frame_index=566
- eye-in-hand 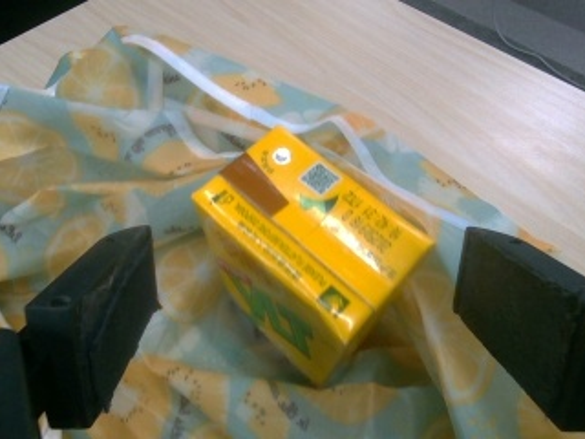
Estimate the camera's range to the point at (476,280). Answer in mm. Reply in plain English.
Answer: 93 mm or so.
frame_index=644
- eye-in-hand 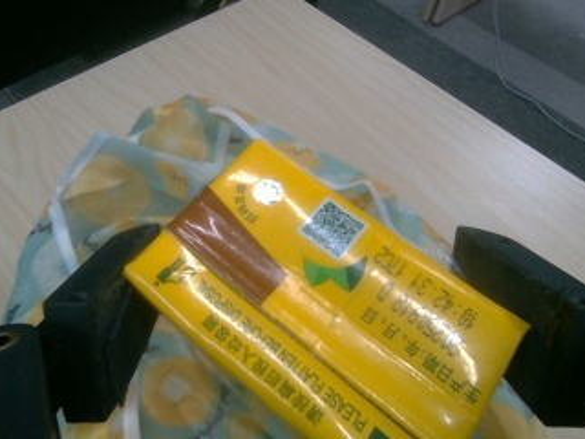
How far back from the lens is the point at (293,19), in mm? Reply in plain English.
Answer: The camera is 450 mm from the point at (293,19).
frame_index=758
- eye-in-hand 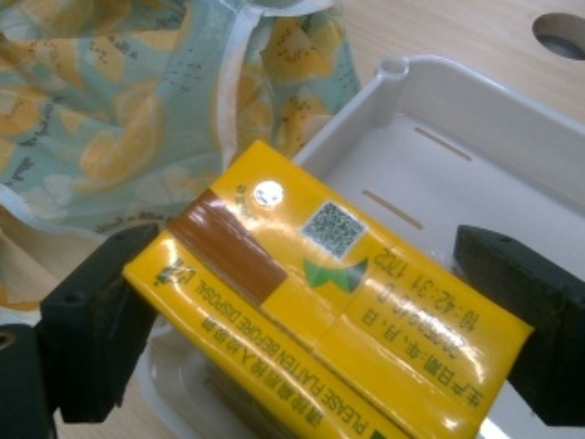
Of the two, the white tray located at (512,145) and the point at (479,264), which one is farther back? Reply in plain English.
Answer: The white tray located at (512,145) is the farther one.
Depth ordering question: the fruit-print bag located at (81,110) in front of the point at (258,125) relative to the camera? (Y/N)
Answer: N
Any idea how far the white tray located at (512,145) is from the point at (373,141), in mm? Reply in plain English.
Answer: My estimate is 71 mm.
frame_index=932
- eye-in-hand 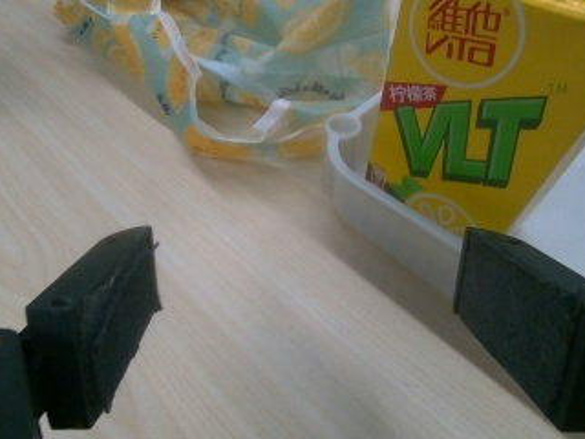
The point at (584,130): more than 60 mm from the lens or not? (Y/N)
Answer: Y
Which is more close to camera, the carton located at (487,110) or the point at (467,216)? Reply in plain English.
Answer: The nearer one is the carton located at (487,110).
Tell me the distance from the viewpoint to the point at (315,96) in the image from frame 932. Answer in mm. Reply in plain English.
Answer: About 227 mm.
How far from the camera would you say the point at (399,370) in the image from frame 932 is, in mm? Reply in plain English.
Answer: It's about 156 mm away.
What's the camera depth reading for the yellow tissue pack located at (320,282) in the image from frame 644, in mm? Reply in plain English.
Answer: The camera is 70 mm from the yellow tissue pack located at (320,282) in the image from frame 644.
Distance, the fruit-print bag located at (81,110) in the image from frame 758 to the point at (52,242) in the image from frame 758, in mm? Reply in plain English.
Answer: Roughly 78 mm.
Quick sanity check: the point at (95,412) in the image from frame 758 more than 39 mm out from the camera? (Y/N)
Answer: Y
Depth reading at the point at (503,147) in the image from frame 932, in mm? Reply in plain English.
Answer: Roughly 130 mm.
